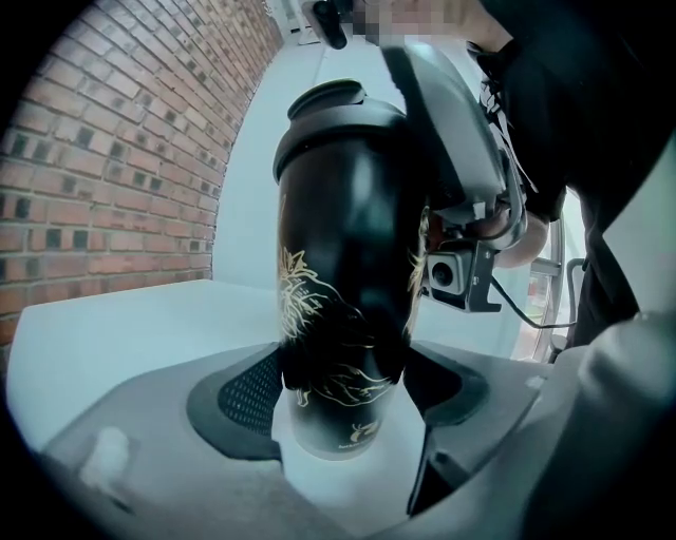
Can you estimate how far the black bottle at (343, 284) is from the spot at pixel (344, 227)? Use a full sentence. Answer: distance from the spot at pixel (344, 227) to the black bottle at (343, 284) is roughly 2.4 centimeters
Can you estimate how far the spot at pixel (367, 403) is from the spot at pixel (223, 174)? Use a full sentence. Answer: distance from the spot at pixel (223, 174) to the spot at pixel (367, 403) is roughly 89.1 centimeters
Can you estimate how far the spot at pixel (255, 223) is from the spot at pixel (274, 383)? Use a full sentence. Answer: distance from the spot at pixel (274, 383) to the spot at pixel (255, 223) is roughly 63.0 centimeters
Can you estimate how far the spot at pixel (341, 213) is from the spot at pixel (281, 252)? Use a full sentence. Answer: distance from the spot at pixel (281, 252) to the spot at pixel (341, 213) is roughly 3.7 centimeters
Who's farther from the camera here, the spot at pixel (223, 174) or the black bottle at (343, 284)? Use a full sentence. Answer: Of the spot at pixel (223, 174) and the black bottle at (343, 284), the more distant from the viewpoint is the spot at pixel (223, 174).
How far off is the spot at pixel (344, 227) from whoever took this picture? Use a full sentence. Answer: From where the picture was taken, the spot at pixel (344, 227) is about 6.4 centimeters away.
